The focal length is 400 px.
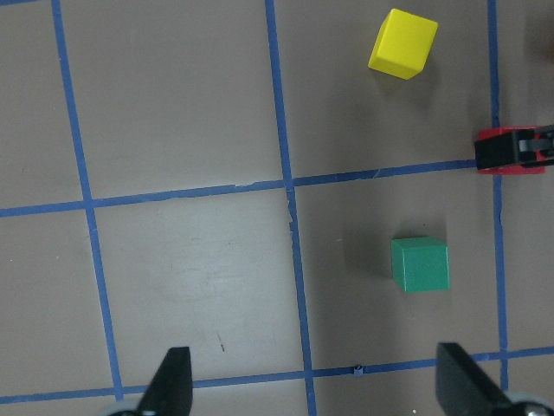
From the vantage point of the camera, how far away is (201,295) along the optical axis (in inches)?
19.11

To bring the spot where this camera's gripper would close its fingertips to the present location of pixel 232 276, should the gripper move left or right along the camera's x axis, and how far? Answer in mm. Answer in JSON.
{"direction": "left", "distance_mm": 69}

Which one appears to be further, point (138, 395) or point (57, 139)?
point (138, 395)

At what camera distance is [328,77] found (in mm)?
450

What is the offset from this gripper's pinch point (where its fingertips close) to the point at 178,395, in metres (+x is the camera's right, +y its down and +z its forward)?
(-0.045, 0.002, -0.031)

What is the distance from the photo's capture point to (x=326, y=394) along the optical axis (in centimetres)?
49.9

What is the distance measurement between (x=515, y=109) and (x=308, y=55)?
241mm

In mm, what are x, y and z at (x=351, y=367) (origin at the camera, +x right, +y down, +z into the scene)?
(89, 193, 494)

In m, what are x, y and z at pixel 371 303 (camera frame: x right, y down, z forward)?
(0.111, 0.113, 0.483)

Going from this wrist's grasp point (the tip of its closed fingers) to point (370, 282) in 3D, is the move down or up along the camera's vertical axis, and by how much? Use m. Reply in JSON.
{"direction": "down", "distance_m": 0.029}

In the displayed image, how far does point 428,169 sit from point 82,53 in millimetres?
414

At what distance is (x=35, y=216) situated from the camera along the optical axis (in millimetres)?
475

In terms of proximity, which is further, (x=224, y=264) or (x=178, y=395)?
(x=224, y=264)

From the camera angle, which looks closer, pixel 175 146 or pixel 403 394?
pixel 175 146

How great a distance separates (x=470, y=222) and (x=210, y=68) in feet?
1.138

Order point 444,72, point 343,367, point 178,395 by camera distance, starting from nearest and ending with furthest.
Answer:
point 178,395 < point 444,72 < point 343,367

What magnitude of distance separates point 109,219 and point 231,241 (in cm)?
14.6

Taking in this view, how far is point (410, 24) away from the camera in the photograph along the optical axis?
15.61 inches

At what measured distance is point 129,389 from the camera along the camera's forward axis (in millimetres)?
502

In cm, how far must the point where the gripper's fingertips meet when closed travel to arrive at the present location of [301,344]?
34.8

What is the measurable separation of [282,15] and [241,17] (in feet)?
0.151

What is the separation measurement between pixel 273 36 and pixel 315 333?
0.349 m

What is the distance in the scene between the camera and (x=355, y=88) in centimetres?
45.2

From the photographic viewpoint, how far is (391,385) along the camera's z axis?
49.6cm

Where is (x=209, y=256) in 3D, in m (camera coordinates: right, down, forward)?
(-0.083, 0.055, 0.479)

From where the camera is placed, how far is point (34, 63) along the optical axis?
45.3cm

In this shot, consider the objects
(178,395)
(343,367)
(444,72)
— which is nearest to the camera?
(178,395)
